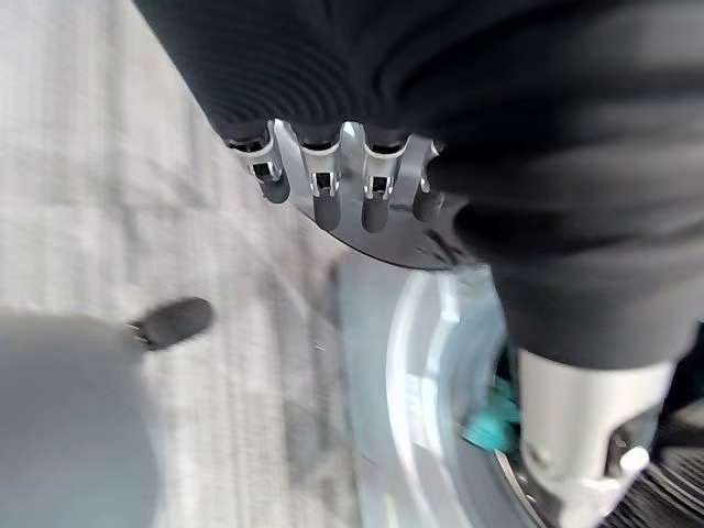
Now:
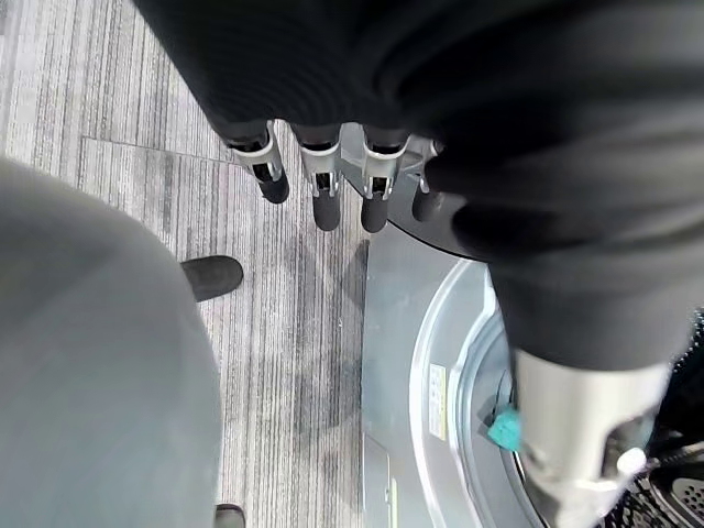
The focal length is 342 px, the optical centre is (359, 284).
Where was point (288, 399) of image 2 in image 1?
[277, 431]
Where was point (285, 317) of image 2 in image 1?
[263, 348]
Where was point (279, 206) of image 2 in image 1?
[248, 241]
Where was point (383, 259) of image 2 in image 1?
[351, 278]
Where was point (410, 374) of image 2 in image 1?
[390, 388]
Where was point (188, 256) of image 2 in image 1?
[157, 303]
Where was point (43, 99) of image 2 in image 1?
out of view
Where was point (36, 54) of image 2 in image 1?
out of view
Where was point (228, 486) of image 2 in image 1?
out of view
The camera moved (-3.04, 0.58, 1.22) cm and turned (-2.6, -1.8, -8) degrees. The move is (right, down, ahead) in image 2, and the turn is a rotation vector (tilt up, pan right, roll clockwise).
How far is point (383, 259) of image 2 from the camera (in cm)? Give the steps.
In image 1: (351, 278)
Lens distortion: small
With the camera's turn undone = (351, 278) rotated by (2.6, 1.8, 8) degrees = (364, 262)
Parallax in x = 364 - 383 = -19 px
Pixels from centre = 364 - 359 = 5 px
Depth = (focal length * move right - pixels from centre * move ahead) / parallax = (342 * (-3.04) - 5 * 1.22) / (-19) = (-1039.68 - 6.1) / (-19) = -1045.78 / (-19) = 55.0 cm
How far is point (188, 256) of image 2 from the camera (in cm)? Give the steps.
In image 1: (157, 303)
Lens distortion: small
With the camera's turn undone = (157, 303) rotated by (2.6, 1.8, 8) degrees = (172, 260)
Parallax in x = 172 - 188 = -16 px
Pixels from centre = 172 - 359 = -187 px
Depth = (focal length * move right - pixels from centre * move ahead) / parallax = (342 * (-3.04) - (-187) * 1.22) / (-16) = (-1039.68 - (-228.14)) / (-16) = -811.54 / (-16) = 50.7 cm
